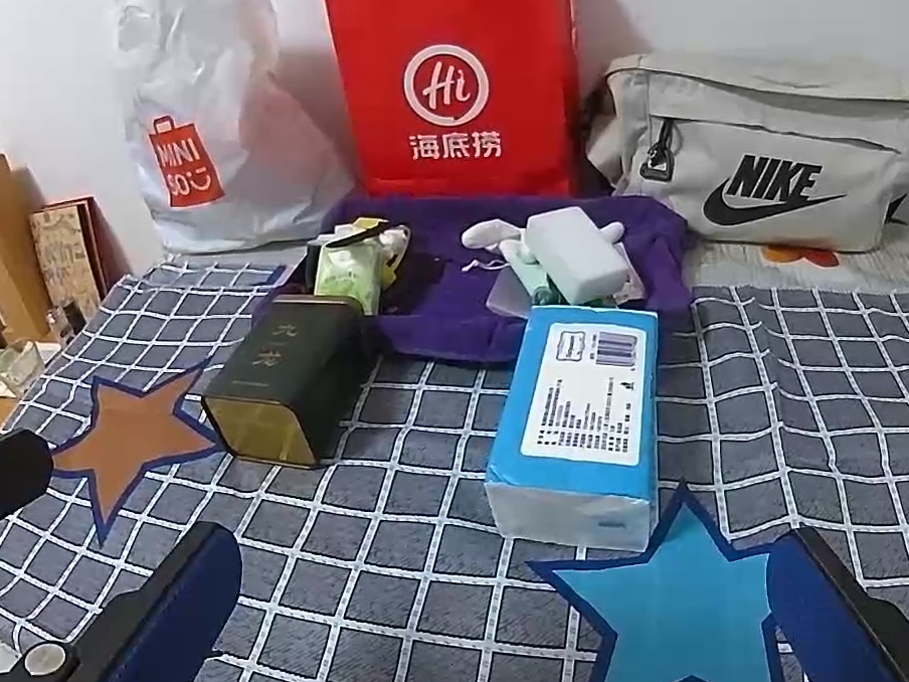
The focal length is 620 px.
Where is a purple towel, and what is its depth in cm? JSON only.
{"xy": [450, 326], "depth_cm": 45.7}
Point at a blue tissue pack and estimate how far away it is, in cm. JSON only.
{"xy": [573, 472], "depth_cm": 32.0}
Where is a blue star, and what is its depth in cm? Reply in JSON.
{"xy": [680, 617], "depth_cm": 29.9}
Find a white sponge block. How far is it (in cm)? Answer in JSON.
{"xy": [568, 244], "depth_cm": 48.4}
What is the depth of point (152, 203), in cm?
61.9
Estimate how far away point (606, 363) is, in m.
0.378
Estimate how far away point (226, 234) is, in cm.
63.1
